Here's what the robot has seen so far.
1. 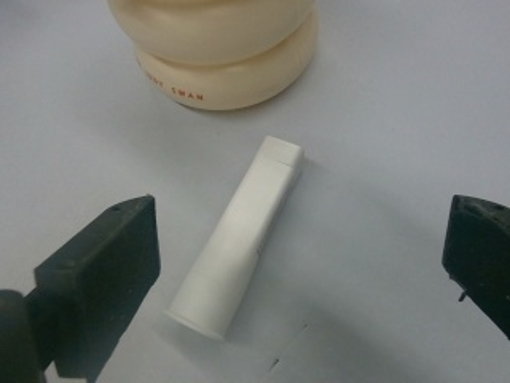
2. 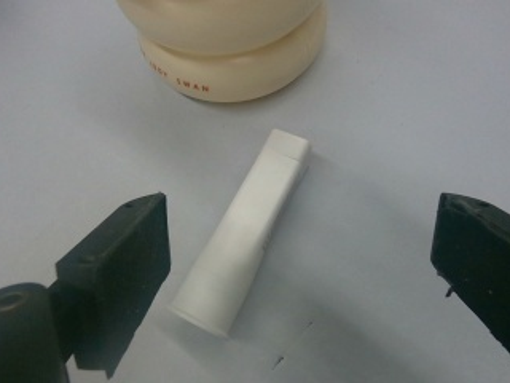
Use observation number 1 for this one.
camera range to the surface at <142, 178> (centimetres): 18.0
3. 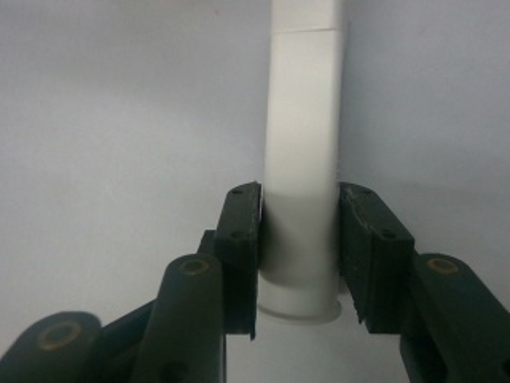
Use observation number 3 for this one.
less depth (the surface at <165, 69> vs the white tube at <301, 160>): white tube at <301, 160>
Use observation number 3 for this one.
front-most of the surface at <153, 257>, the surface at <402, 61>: surface at <402, 61>
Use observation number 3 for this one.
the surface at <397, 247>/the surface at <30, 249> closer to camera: surface at <397, 247>
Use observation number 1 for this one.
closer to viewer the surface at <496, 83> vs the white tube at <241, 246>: white tube at <241, 246>
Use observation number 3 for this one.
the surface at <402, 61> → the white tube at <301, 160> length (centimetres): 4.9
